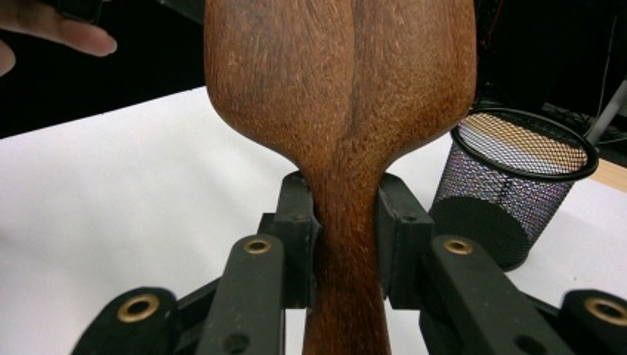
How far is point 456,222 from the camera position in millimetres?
246

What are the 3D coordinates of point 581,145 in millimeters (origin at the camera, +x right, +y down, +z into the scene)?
(183, -21, 217)

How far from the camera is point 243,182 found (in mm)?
330

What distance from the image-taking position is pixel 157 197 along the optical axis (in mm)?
311

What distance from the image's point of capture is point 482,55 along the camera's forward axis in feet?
6.169

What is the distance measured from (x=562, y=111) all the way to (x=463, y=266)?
6.876 ft

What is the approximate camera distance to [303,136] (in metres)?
0.076

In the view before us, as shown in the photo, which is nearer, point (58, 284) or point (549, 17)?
point (58, 284)

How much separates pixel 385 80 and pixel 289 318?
193 millimetres

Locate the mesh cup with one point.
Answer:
[510,184]

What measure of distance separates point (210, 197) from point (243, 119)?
0.822 feet

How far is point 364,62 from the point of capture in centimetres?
7.3

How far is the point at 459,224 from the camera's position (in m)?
0.244

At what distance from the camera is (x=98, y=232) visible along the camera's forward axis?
0.904ft

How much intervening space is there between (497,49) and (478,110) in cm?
186.9

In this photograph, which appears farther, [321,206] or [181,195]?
[181,195]

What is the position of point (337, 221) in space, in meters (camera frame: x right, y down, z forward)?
(0.006, 0.010, 0.074)

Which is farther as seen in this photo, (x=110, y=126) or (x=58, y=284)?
(x=110, y=126)
